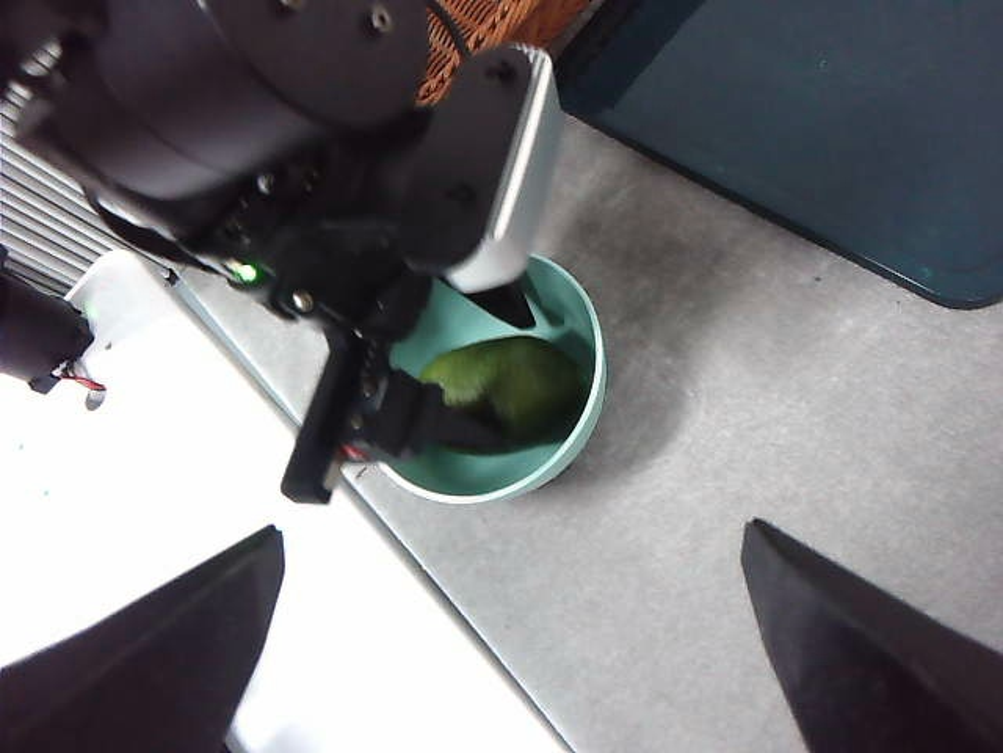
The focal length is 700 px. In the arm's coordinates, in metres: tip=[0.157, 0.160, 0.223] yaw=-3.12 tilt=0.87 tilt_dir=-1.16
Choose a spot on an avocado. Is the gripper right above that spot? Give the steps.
Avocado: pixel (508, 383)
Spot straight below the gripper: (713, 631)
Gap right in the picture ≈ -0.066 m
Gap up in the picture ≈ 0.097 m
Picture right, in the arm's axes = (cos(yaw), sin(yaw)) = (cos(-3.12), sin(-3.12)) = (-1.000, -0.022)
Picture up, in the arm's axes = (-sin(yaw), cos(yaw)) = (0.022, -1.000)
Move = gap right × picture right + gap up × picture up = -0.066 × (-1.000, -0.022) + 0.097 × (0.022, -1.000) = (0.068, -0.096) m
New position = tip + move = (0.157, 0.160) + (0.068, -0.096) = (0.225, 0.064) m
Length of the move = √(0.068² + (-0.096)²) = 0.118 m
Lined up (within 0.02 m)? 0.118 ≥ 0.02, so no
